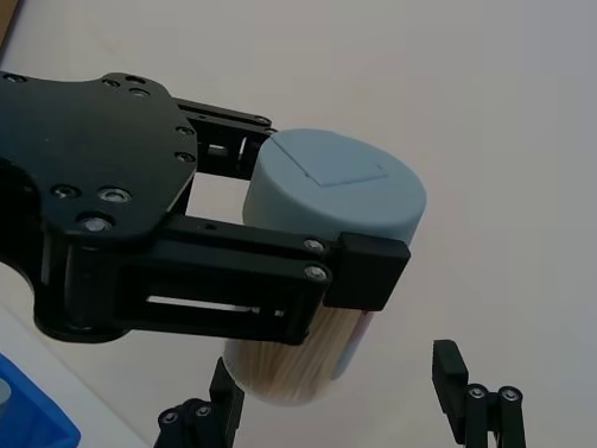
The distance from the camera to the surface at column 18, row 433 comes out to 43.8 cm.
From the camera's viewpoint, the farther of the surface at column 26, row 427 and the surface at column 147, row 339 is the surface at column 147, row 339.
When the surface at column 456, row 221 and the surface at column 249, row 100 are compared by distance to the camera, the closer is the surface at column 456, row 221.
